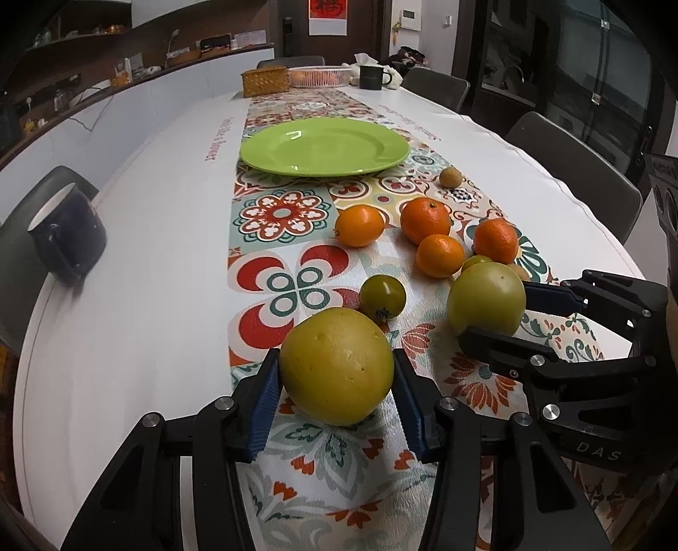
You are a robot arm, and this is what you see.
Straight-line distance, point column 381, row 98 to point column 351, row 496, in mm?
Answer: Best guess: 857 mm.
What's the depth to point column 380, row 313, in mm?
Answer: Close to 146 mm.
What depth does the camera see point column 351, row 496 at, in mm?
Answer: Looks like 98 mm.
If I'm looking through this camera, how far away is point column 491, row 90, in mm?
Answer: Estimated at 1369 mm.
distance from point column 380, row 313 to point column 290, row 199, in mm?
Answer: 159 mm or so.
Is point column 361, row 364 farther from the camera than point column 290, row 199? Answer yes or no.
Answer: No
Guess how far point column 381, row 98 is from the lens. I need it in mm.
Answer: 618 mm from the camera.
